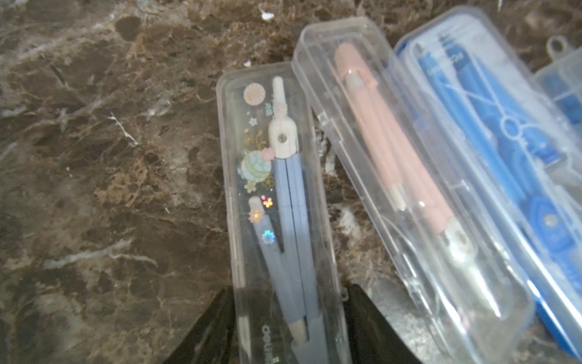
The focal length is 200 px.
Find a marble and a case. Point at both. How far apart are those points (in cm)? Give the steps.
Marble: pixel (116, 251), depth ≈ 10.5 cm
Case: pixel (439, 233), depth ≈ 8.9 cm
Difference in the image plane ≈ 15.6 cm
Depth difference = 10.5 - 8.9 = 1.6 cm
Distance = √(difference in the image plane² + depth difference²) = √(15.6² + 1.6²) = 15.7 cm
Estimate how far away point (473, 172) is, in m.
0.090
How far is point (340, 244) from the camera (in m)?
0.099
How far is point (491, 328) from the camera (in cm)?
8.5
